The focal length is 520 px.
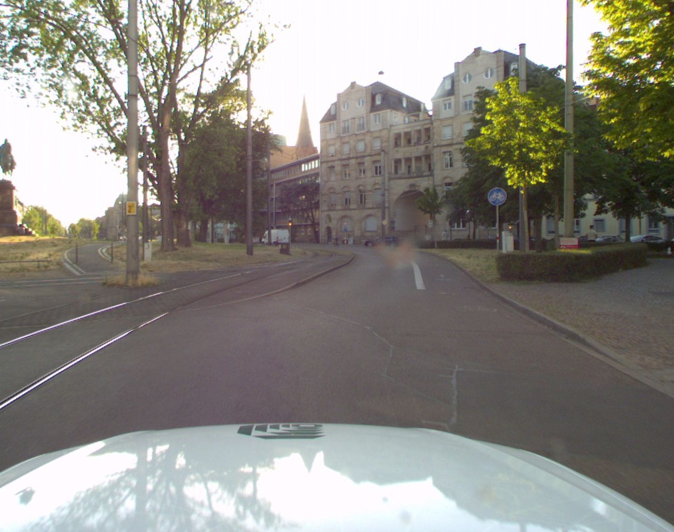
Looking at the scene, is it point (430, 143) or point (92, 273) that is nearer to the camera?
point (92, 273)

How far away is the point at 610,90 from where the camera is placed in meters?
13.0

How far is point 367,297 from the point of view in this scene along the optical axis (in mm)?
13929

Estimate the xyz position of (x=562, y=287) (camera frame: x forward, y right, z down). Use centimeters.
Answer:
(1600, 632, 54)

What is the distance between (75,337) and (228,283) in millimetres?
9285

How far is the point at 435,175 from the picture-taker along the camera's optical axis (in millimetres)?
73189

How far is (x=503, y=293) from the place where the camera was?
14.6m

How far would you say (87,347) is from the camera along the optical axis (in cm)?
718

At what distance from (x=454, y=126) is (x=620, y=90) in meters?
60.7

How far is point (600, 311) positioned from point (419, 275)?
10064 mm

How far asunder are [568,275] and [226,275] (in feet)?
39.8

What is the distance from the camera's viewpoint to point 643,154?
15.2 metres

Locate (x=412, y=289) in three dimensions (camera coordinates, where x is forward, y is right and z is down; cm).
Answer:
(1641, 214, 67)

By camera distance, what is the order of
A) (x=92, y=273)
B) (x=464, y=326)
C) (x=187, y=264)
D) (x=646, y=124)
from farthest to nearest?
(x=187, y=264), (x=92, y=273), (x=646, y=124), (x=464, y=326)

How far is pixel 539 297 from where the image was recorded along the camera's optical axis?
44.8ft

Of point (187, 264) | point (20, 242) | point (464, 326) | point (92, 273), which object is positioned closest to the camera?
point (464, 326)

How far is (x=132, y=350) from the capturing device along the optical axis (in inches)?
273

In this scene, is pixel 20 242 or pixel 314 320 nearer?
pixel 314 320

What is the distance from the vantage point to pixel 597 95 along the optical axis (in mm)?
14127

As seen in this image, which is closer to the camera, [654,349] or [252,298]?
[654,349]

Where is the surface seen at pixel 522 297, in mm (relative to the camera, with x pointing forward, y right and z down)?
(13591, 4422, 714)

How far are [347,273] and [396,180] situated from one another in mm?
57289

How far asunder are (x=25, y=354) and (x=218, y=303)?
549 cm
